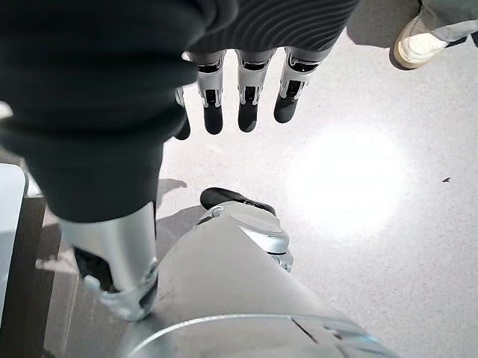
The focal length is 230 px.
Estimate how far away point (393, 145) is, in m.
0.529
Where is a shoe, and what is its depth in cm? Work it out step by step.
Position in the image: (417, 45)
Edge pixels: (401, 32), (430, 59)
Size in pixels = √((430 − 401)² + (59 − 32)²) = 40 px
Real size ≈ 9.0 cm
Distance from the camera = focal length × real size / size in pixels = 230 × 9.0 / 40 = 51.8 cm
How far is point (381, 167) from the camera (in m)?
0.531
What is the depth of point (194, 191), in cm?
65.2
